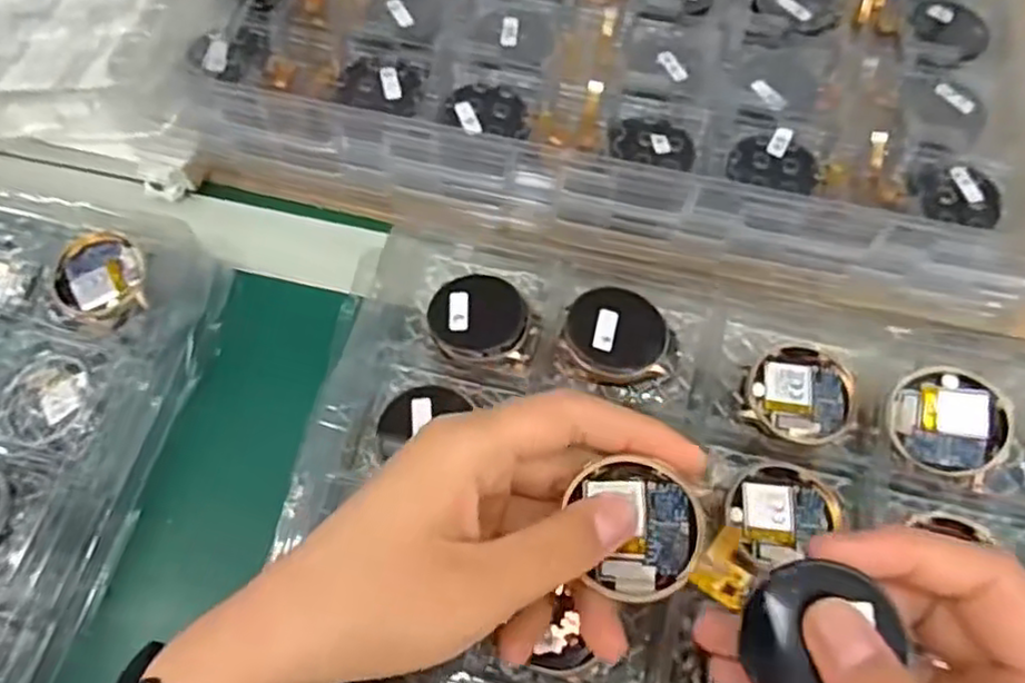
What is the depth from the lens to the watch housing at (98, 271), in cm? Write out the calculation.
Opposite edges: (52, 278), (145, 277)
Physical size across the line of sight: about 4.4 cm
Apparent size = sqrt((145 - 52)^2 + (278 - 277)^2) = 93 px
Focal length: about 740 px
Distance from the camera = focal length * physical size / apparent size = 740 * 4.4 / 93 = 35.0 cm
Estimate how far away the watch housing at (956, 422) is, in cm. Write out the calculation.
Opposite edges: (887, 422), (1010, 422)
Physical size across the line of sight: about 5.0 cm
Apparent size = 1010 - 887 = 123 px
Distance from the camera = focal length * physical size / apparent size = 740 * 5.0 / 123 = 30.1 cm
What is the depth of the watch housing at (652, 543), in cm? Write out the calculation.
Opposite edges: (633, 455), (633, 605)
Physical size across the line of sight: about 4.7 cm
Apparent size = 605 - 455 = 150 px
Distance from the camera = focal length * physical size / apparent size = 740 * 4.7 / 150 = 23.2 cm
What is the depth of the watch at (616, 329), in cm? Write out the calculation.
Opposite edges: (562, 334), (670, 334)
Physical size across the line of sight: about 4.7 cm
Apparent size = 670 - 562 = 108 px
Distance from the camera = focal length * physical size / apparent size = 740 * 4.7 / 108 = 32.2 cm
